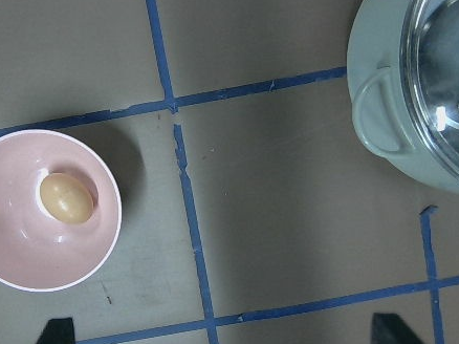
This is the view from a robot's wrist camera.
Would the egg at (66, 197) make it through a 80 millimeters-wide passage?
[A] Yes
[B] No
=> A
